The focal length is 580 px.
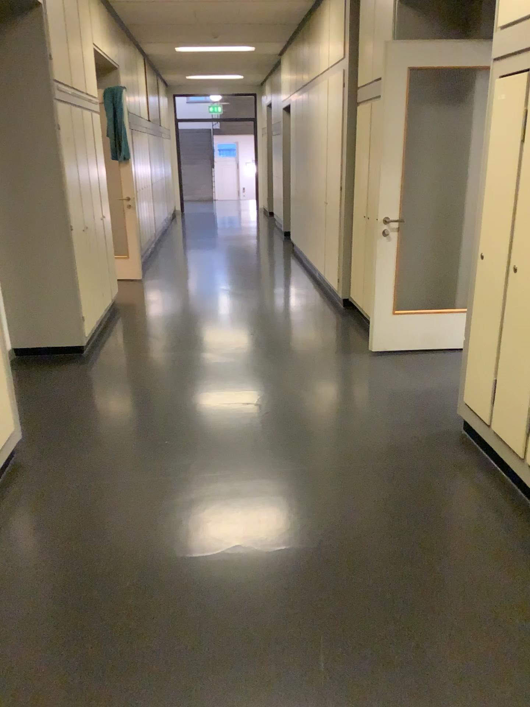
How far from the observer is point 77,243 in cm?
467

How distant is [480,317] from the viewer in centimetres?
285

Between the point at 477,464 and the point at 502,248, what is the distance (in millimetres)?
1035

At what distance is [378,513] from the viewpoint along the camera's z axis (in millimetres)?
2484

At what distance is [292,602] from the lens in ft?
6.61

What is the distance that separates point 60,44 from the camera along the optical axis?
420 cm

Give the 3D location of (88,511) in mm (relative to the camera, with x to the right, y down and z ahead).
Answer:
(-768, 722, 2557)

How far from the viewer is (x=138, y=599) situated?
2045mm

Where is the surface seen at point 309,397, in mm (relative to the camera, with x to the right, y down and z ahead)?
(285, 326, 3674)

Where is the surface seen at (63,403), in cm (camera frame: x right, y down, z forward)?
(-125, 36, 365)

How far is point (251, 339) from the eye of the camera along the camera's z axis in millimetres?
4750

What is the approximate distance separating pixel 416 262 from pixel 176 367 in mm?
1993

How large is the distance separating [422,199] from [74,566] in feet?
11.3

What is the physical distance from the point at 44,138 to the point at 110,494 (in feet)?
8.68

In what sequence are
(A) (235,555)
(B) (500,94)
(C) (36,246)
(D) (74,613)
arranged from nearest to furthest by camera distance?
(D) (74,613), (A) (235,555), (B) (500,94), (C) (36,246)

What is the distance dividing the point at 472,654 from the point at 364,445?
135cm

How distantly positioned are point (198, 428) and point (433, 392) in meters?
1.50

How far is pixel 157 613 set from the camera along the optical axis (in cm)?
198

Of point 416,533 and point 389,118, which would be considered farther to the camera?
point 389,118

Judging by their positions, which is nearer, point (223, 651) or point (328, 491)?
point (223, 651)

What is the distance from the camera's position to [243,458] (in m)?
2.97

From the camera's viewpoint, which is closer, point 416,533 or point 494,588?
point 494,588

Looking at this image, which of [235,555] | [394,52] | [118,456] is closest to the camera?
[235,555]
